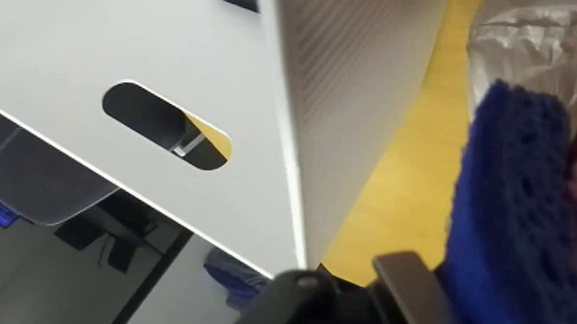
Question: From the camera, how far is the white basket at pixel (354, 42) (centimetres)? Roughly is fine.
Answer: 19 centimetres

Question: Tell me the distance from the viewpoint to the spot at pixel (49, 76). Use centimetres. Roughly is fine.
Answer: 45 centimetres

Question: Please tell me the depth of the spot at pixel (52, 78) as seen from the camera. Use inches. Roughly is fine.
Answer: 18 inches

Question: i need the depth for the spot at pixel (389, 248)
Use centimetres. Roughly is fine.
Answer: 75 centimetres

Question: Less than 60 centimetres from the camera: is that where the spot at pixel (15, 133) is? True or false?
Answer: false

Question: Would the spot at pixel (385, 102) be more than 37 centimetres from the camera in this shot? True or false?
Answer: false

